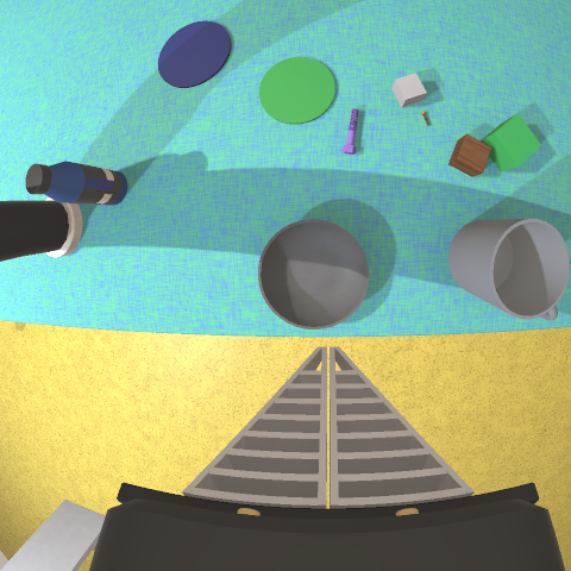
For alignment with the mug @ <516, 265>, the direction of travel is right.
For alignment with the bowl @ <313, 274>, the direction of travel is left.
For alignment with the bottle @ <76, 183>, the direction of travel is left.
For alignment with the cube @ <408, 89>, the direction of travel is right.
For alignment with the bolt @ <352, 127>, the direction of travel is right.
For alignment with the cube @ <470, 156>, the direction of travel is right.
